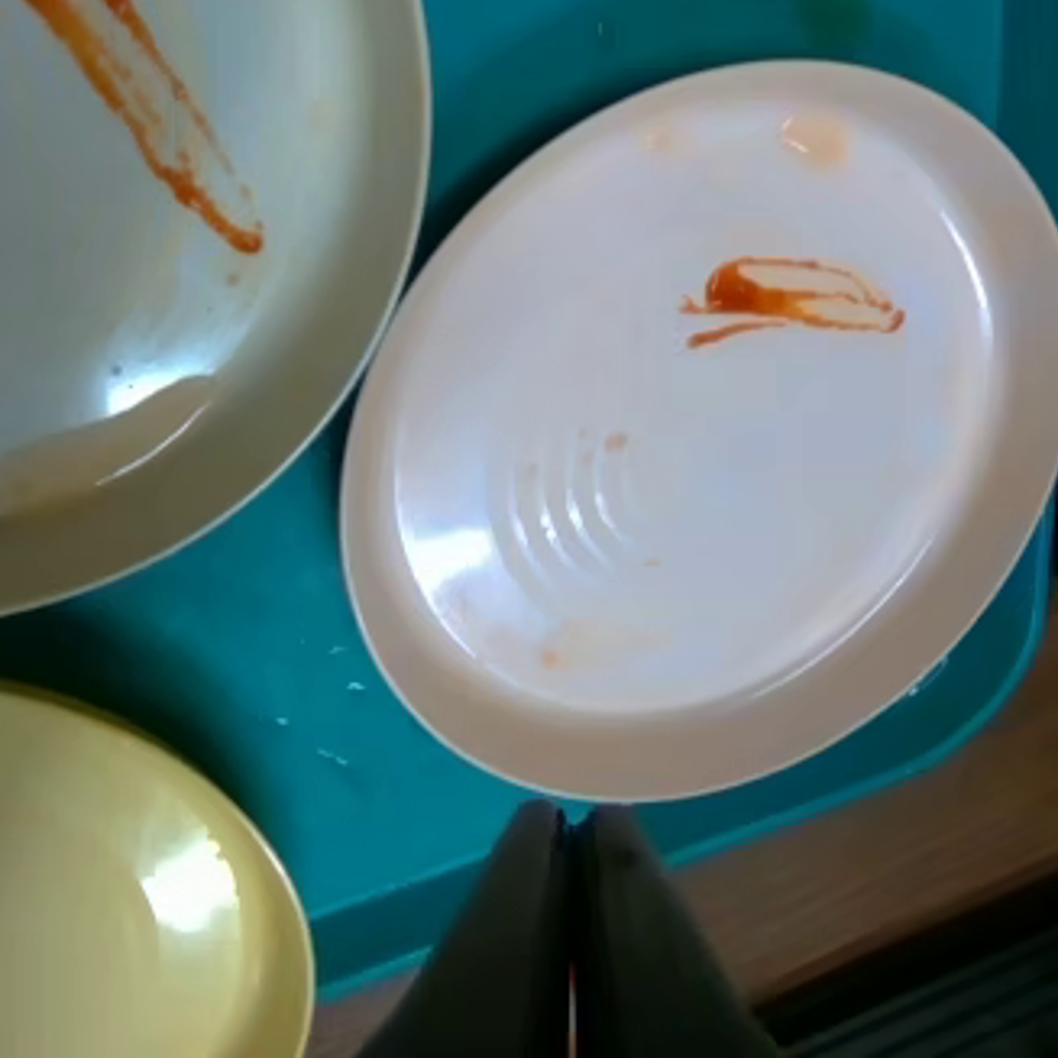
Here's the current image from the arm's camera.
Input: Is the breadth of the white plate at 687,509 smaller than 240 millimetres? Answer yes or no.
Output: yes
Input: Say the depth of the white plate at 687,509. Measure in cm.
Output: 26.3 centimetres
